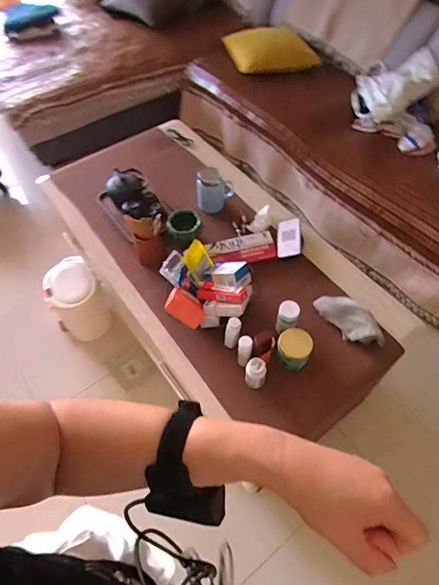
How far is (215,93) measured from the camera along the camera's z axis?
1758 millimetres

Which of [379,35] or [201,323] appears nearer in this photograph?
[201,323]

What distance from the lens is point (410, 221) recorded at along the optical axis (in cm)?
140.1

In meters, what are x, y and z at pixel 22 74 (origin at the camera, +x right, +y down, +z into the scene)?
(-0.910, -1.006, 1.821)

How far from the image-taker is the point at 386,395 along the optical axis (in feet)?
5.316

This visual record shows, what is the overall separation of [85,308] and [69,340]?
0.194 meters

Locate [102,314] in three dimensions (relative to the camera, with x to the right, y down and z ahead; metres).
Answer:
(-0.440, 0.083, 1.487)

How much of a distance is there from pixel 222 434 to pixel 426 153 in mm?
1539

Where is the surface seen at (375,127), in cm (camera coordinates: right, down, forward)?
(61.5, -65.1, 155.7)

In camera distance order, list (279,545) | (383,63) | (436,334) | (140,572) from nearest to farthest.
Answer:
(140,572) → (279,545) → (436,334) → (383,63)

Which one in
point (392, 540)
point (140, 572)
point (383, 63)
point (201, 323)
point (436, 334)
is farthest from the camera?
point (383, 63)

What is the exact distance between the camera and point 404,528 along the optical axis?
0.921 ft

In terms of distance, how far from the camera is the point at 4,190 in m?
2.007

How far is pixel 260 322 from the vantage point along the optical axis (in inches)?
40.23

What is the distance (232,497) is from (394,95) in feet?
5.018

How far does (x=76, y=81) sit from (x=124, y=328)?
1.214 meters

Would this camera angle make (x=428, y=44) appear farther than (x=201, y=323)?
Yes

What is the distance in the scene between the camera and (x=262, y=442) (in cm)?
30.7

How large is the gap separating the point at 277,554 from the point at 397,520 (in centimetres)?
102.0

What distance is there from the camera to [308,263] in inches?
47.05

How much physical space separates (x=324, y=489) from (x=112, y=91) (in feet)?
6.672

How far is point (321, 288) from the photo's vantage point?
113.3cm

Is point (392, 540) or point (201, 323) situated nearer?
point (392, 540)
